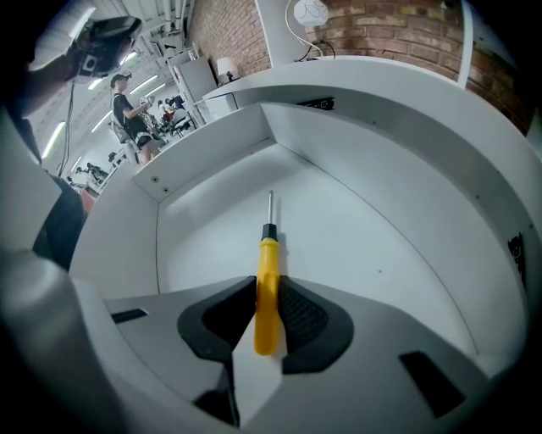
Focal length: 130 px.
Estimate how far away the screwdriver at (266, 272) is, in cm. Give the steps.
Physical span ≈ 1.9 cm
Opposite edges: (258, 272), (279, 273)
Apparent span = sqrt((279 - 258)^2 + (273 - 272)^2) = 21 px
Distance = focal length * physical span / apparent span = 130 * 1.9 / 21 = 11.8 cm
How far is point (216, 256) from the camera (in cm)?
13.9
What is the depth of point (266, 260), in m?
0.109
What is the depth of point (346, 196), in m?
0.145
